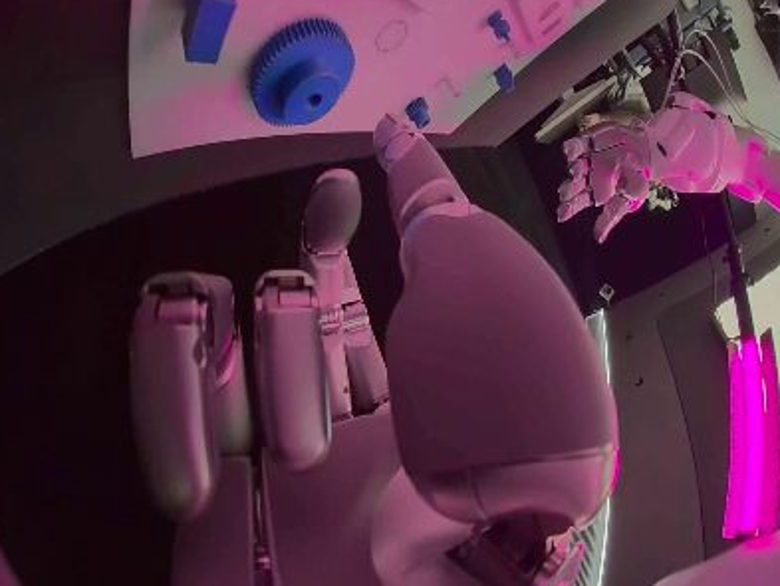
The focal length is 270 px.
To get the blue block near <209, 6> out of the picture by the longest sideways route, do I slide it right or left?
Right.

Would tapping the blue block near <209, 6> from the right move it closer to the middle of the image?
No.

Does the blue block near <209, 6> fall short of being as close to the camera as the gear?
No.

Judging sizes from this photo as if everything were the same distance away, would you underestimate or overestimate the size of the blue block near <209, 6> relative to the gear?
Overestimate.

